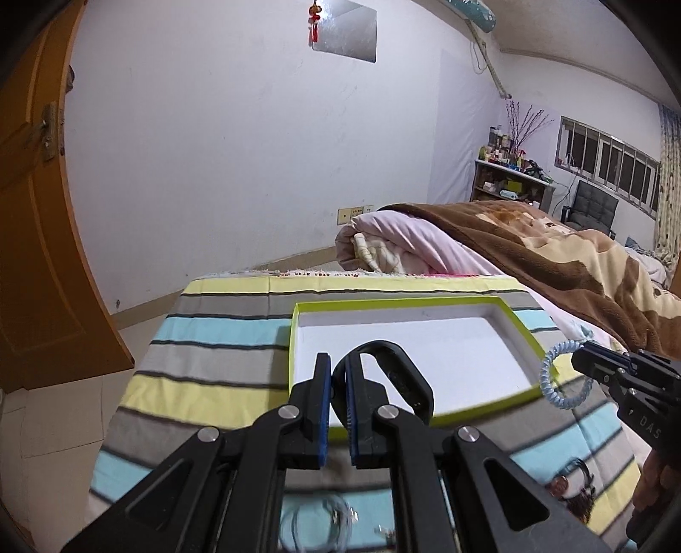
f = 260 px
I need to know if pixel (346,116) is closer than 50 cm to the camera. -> Nope.
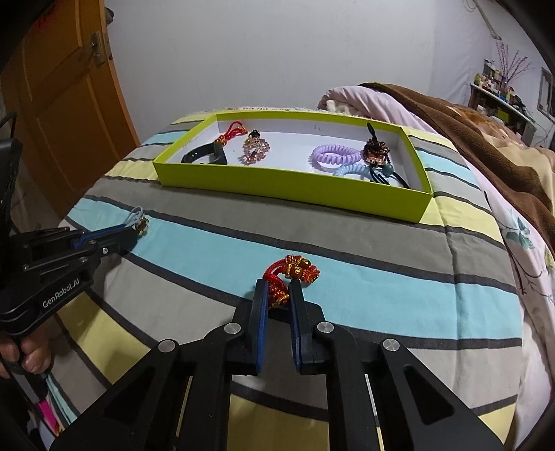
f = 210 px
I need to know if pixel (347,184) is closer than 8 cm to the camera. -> Nope.
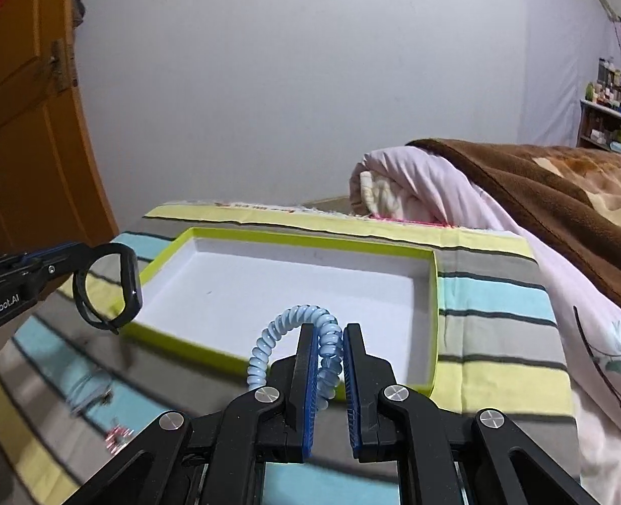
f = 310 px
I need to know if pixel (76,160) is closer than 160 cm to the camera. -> Yep.
